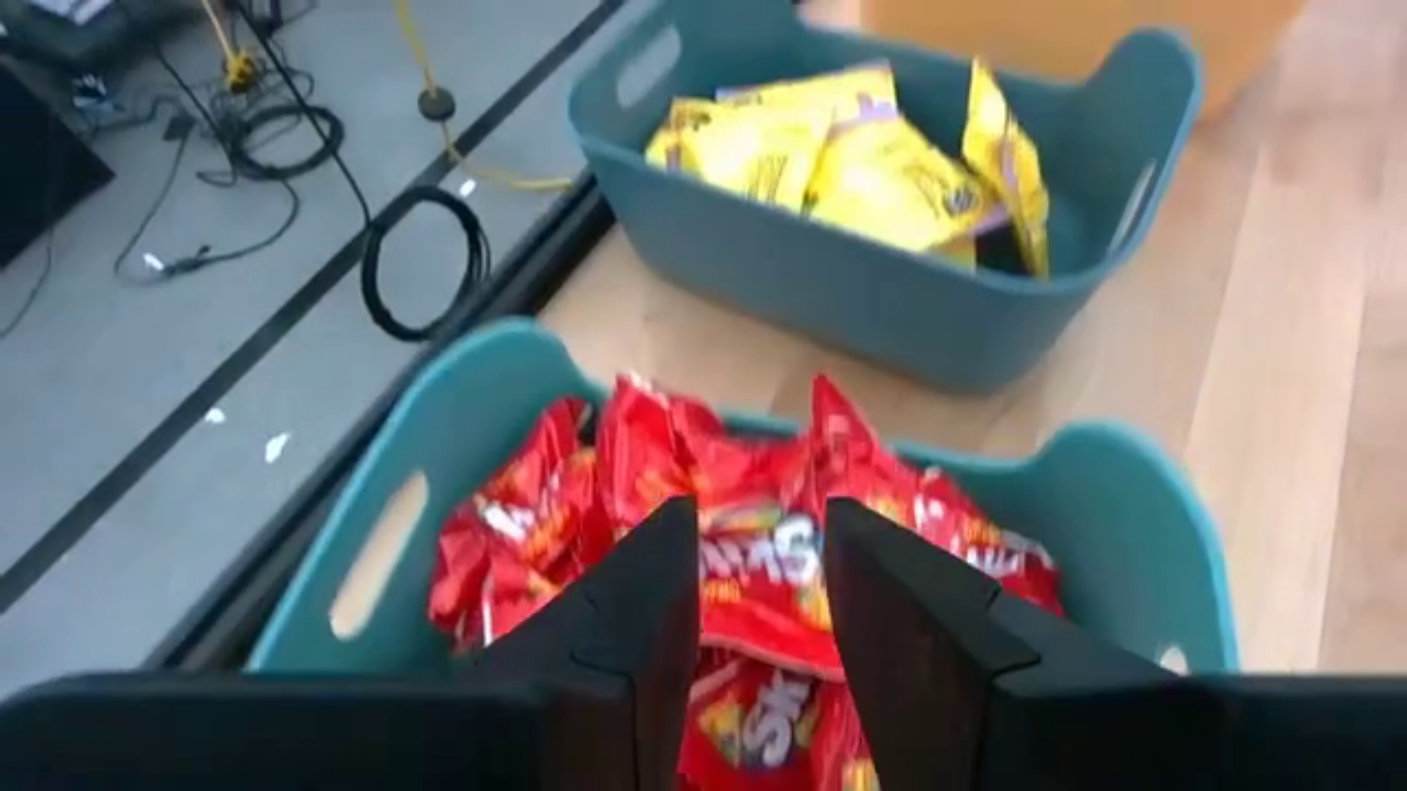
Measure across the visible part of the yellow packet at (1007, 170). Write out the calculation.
Physical span ≈ 1.9 cm
Edge pixels: (988, 182), (1036, 154)
Apparent span = √((1036 - 988)² + (182 - 154)²) = 56 px
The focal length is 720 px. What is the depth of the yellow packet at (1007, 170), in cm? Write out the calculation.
Distance from the camera = focal length × physical span / apparent span = 720 × 1.9 / 56 = 24.4 cm
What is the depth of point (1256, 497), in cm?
24.1
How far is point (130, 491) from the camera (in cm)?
127.7
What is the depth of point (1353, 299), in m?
0.277
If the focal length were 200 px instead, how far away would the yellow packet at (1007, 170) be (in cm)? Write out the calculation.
Distance from the camera = focal length × physical span / apparent span = 200 × 1.9 / 56 = 6.8 cm
